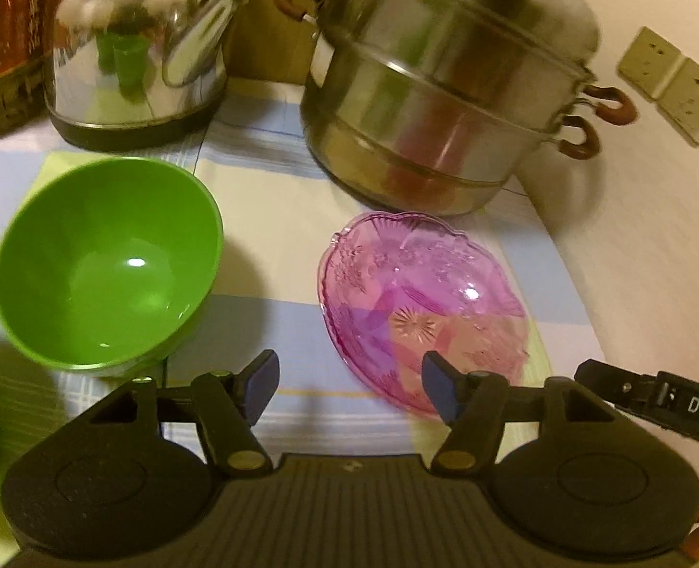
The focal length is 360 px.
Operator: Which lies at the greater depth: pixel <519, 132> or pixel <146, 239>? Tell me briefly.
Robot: Farther: pixel <519, 132>
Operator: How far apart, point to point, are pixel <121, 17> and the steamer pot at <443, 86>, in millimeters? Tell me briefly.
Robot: approx 290 mm
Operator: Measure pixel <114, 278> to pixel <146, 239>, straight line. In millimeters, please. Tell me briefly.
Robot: Best guess: 37 mm.
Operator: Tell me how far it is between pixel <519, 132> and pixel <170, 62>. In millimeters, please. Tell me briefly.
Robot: About 319 mm, straight-line.
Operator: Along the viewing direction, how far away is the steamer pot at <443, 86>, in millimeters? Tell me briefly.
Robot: About 246 mm from the camera.
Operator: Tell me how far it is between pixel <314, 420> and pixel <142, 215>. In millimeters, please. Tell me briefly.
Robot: Somewhere around 186 mm.
